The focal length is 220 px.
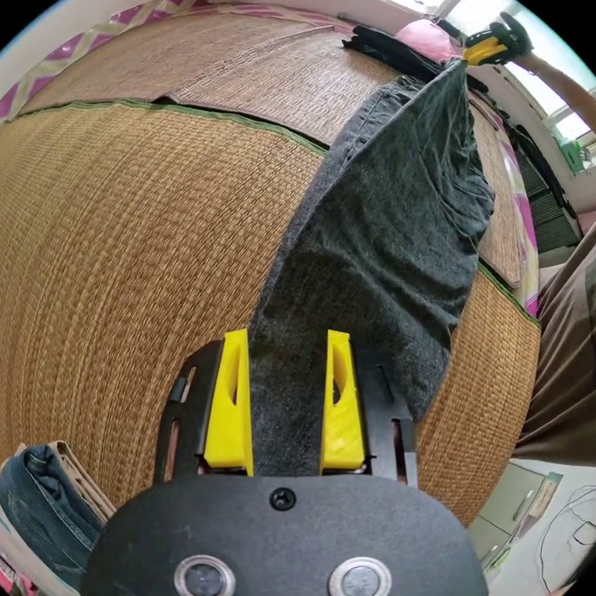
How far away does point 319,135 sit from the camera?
317mm

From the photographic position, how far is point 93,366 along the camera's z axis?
0.18 meters

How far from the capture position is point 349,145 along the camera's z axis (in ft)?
1.00

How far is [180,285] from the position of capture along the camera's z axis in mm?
222

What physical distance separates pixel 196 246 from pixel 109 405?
0.700 feet

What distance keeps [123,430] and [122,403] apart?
3.6 cm

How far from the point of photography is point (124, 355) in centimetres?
19.2

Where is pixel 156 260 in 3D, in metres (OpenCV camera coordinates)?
(-0.159, -0.047, 0.220)

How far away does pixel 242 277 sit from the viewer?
23.9 cm

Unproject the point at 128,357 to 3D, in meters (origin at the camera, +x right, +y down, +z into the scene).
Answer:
(-0.187, 0.059, 0.193)

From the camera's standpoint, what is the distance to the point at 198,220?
24.0 cm

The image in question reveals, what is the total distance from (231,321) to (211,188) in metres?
0.17

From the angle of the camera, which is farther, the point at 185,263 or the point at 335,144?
the point at 335,144

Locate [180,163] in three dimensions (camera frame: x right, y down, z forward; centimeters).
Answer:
(-15.8, -19.2, 25.3)

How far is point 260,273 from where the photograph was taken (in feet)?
0.80

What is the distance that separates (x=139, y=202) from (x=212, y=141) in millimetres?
138

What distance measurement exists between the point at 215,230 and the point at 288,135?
0.676 ft

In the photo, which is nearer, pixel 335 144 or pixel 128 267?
pixel 128 267

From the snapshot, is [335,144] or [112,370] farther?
[335,144]

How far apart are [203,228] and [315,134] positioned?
24.7 cm

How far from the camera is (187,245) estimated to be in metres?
0.23
